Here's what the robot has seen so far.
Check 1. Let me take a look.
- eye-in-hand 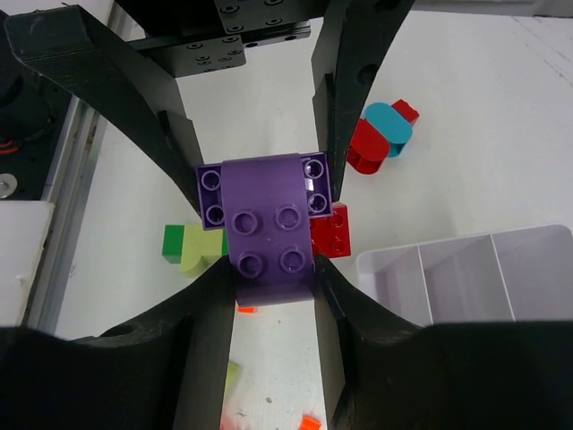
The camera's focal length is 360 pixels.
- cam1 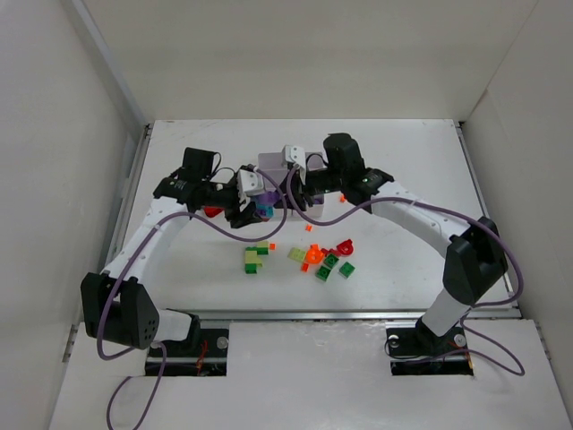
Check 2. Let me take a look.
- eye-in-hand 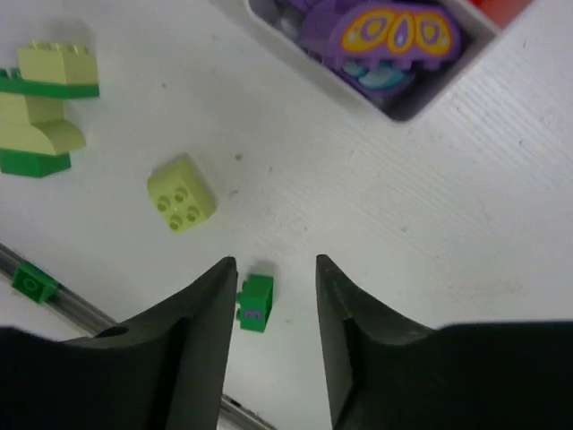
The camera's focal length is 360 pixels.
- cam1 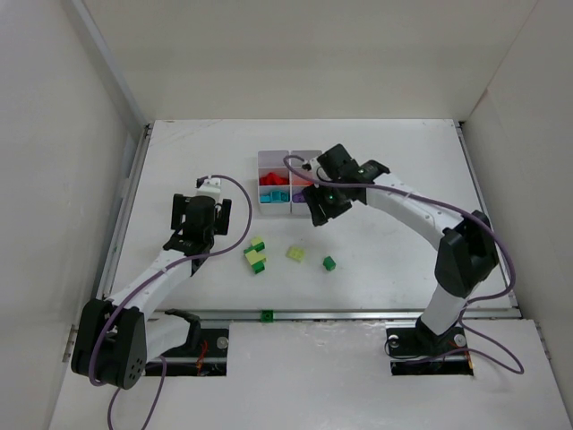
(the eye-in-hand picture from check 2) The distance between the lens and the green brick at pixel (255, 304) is 26.2 centimeters.
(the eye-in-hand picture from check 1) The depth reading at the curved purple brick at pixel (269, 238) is 13.4 centimeters.
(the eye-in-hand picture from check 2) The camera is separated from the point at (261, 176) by 25.5 centimeters.
